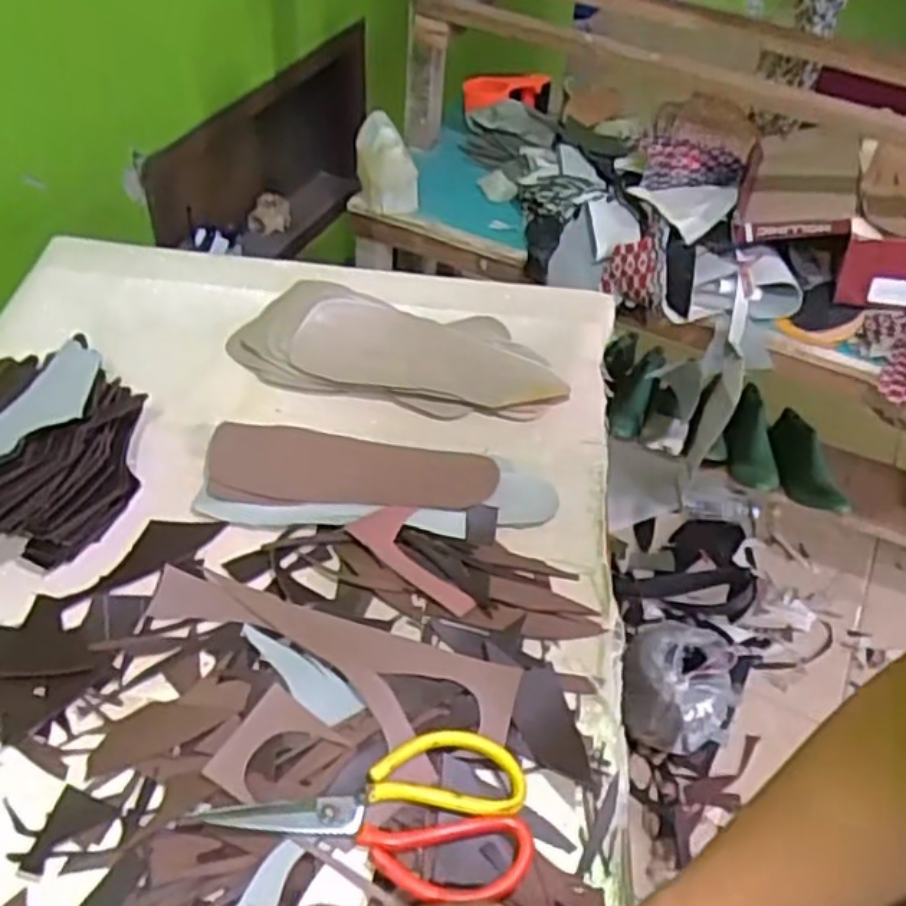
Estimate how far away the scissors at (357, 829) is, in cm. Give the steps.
Edge pixels: (185, 818), (526, 777)
Actual span across the line of sight ≈ 22.1 cm
Span in the image = √((526 - 185)² + (818 - 777)²) = 343 px
Focal length ≈ 870 px
Distance from the camera = focal length · actual span / span in the image = 870 · 22.1 / 343 = 56.1 cm
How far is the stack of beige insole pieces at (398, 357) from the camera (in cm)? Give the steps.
Edge pixels: (236, 331), (570, 394)
Actual span across the line of sight ≈ 33.6 cm
Span in the image = √((570 - 236)² + (394 - 331)²) = 340 px
Distance from the camera = focal length · actual span / span in the image = 870 · 33.6 / 340 = 86.0 cm
